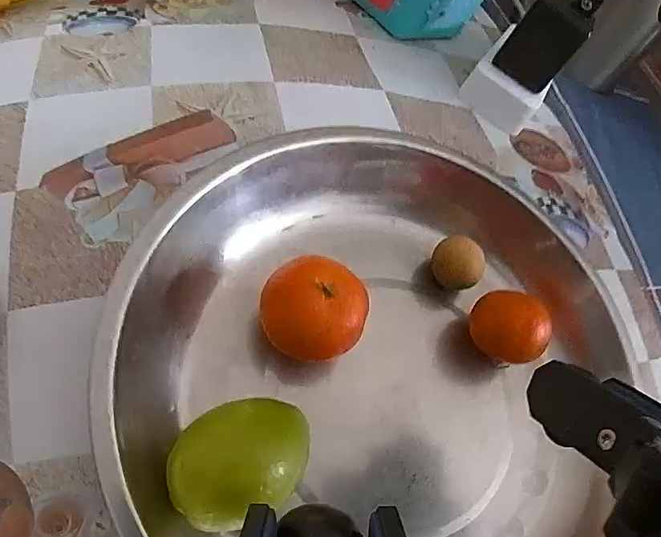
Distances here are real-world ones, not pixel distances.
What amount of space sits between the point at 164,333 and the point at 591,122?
1.236 ft

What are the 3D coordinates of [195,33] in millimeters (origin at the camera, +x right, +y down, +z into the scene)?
(-79, -149, 271)

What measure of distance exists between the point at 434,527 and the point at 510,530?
0.04 m

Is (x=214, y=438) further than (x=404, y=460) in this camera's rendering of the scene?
No

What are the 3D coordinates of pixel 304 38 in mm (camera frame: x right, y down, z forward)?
(-15, -150, 295)

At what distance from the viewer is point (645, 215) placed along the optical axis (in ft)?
1.09

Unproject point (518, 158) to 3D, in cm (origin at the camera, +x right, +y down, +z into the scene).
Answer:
(12.0, -7.6, 30.1)

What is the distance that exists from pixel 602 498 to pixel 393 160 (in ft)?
0.60

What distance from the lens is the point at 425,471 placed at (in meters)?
0.18

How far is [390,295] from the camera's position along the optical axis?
0.715 feet

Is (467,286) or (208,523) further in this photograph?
(467,286)

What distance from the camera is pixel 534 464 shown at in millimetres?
199

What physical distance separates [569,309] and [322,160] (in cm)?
13.9

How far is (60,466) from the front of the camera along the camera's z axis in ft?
0.48

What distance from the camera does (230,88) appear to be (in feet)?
0.83

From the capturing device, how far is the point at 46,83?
0.741ft

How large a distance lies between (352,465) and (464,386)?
6.4cm

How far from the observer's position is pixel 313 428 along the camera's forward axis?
180mm

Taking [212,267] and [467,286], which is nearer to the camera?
[212,267]

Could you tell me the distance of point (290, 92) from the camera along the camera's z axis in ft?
0.86

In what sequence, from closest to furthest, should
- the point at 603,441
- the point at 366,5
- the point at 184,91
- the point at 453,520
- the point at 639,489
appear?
the point at 639,489
the point at 603,441
the point at 453,520
the point at 184,91
the point at 366,5

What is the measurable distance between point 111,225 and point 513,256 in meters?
0.19

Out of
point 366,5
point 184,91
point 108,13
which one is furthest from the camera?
point 366,5
